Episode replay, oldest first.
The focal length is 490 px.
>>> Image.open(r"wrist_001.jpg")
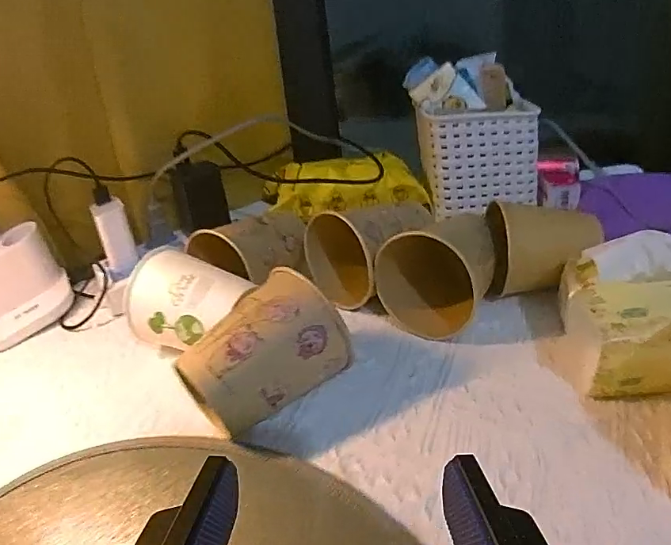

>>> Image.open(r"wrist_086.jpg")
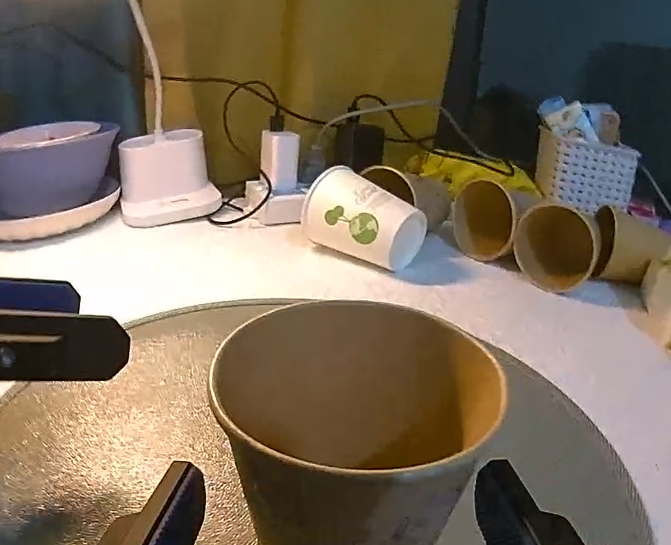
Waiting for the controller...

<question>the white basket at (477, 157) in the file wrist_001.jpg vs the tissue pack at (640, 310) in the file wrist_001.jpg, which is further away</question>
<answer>That would be the white basket.</answer>
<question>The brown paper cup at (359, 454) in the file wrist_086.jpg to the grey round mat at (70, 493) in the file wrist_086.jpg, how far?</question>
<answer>That's roughly 120 mm.</answer>
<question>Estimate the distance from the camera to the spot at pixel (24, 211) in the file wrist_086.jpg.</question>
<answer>About 408 mm.</answer>
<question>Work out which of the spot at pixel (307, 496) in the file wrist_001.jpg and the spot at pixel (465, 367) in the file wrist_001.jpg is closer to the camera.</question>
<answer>The nearer one is the spot at pixel (307, 496) in the file wrist_001.jpg.</answer>
